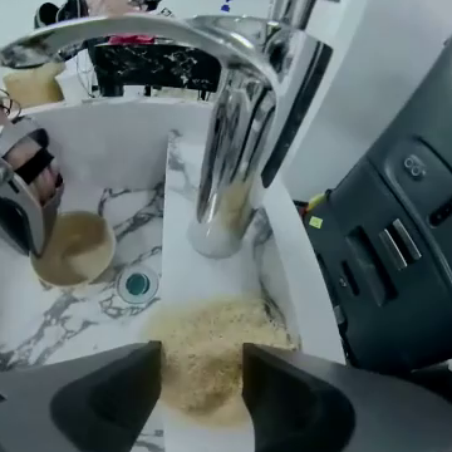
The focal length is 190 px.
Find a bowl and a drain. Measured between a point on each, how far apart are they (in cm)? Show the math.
Bowl: pixel (80, 247), depth ≈ 27.2 cm
Drain: pixel (137, 285), depth ≈ 27.8 cm
Difference in the image plane ≈ 11.1 cm
Depth difference = 27.8 − 27.2 = 0.6 cm
Distance = √(difference in the image plane² + depth difference²) = √(11.1² + 0.6²) = 11.1 cm
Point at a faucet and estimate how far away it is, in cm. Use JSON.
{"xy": [256, 142], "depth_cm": 8.5}
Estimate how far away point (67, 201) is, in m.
0.33
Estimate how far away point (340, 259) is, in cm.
46.4
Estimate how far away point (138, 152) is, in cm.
30.0
